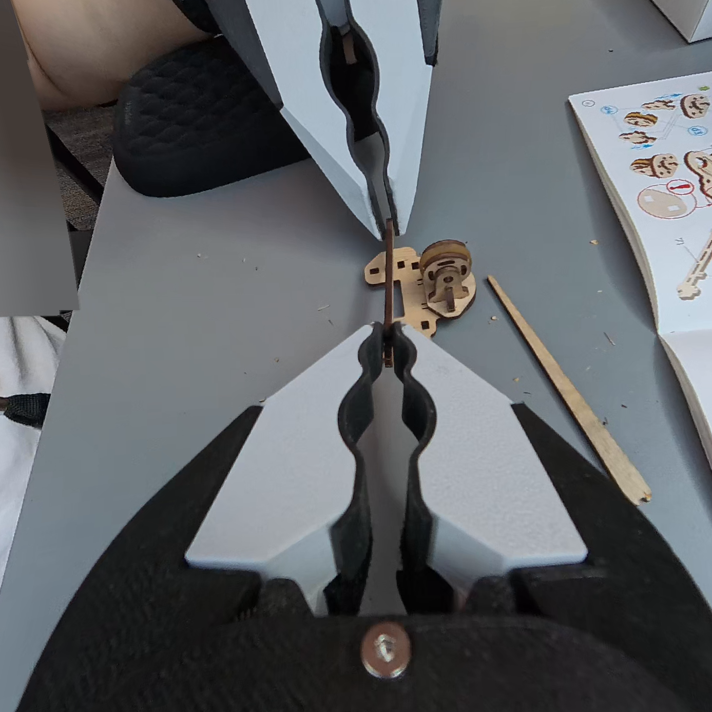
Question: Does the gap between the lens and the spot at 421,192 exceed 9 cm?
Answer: yes

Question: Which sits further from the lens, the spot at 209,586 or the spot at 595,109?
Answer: the spot at 595,109

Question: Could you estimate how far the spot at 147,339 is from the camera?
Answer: about 21.2 cm

